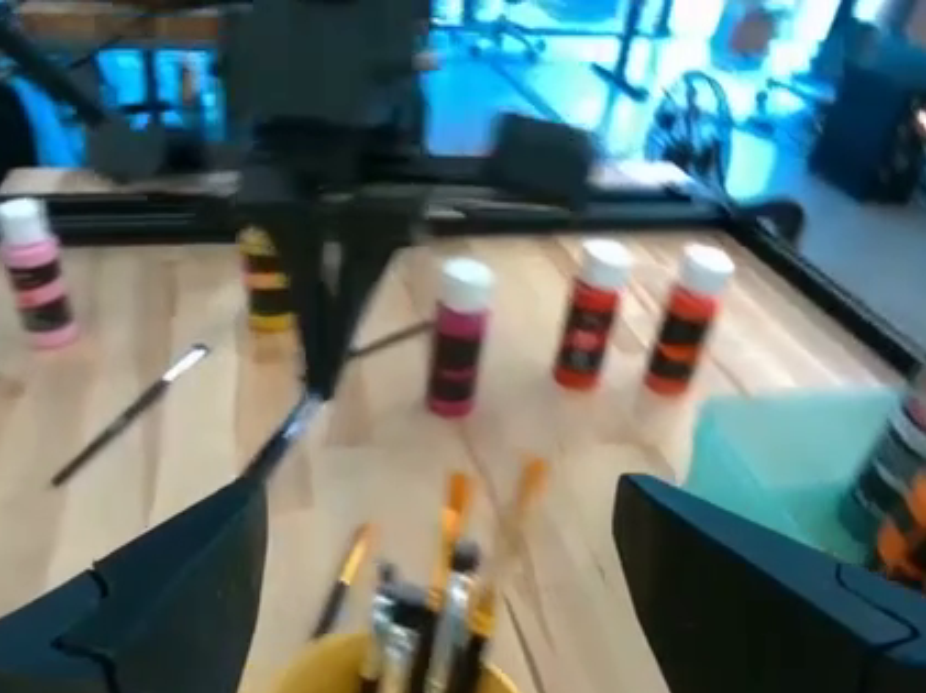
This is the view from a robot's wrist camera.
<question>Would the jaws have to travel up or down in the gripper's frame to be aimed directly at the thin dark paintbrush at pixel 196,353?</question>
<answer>down</answer>
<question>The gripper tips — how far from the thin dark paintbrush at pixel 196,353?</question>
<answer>approximately 41.9 centimeters</answer>
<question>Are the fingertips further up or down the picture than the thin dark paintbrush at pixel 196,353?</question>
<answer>down</answer>
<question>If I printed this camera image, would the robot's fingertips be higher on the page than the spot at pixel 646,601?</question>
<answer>yes</answer>
